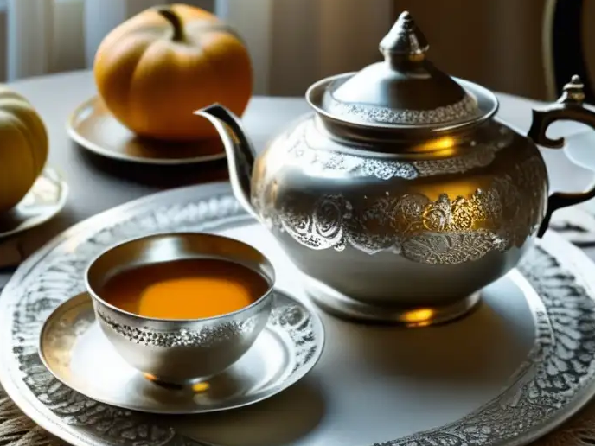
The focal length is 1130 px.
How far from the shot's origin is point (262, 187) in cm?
75

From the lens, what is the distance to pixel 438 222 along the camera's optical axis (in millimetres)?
687

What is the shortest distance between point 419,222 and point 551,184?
12.7 inches

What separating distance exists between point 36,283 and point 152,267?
0.13 metres

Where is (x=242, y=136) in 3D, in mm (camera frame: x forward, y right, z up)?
(803, -39, 62)

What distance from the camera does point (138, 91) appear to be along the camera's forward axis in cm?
101

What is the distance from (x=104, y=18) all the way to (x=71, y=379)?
0.97 metres

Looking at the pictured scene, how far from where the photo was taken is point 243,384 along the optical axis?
665 millimetres

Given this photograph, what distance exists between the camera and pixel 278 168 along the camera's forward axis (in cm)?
74

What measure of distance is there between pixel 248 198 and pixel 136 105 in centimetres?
27

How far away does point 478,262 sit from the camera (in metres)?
0.71

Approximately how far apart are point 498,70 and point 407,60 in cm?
127

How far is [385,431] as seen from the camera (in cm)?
63

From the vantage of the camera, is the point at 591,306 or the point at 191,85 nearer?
the point at 591,306

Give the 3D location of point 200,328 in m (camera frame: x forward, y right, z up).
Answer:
(0.62, -0.05, -0.06)

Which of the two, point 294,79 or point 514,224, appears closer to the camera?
point 514,224

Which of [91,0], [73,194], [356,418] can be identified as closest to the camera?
[356,418]

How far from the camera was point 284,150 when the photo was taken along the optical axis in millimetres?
746

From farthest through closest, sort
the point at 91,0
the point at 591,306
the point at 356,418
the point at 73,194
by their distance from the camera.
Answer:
the point at 91,0 > the point at 73,194 > the point at 591,306 > the point at 356,418

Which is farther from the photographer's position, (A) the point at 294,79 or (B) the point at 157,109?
(A) the point at 294,79

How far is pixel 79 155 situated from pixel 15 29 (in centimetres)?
56

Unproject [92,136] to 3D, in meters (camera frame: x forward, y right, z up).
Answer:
(1.07, -0.20, 0.08)

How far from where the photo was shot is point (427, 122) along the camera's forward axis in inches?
27.4
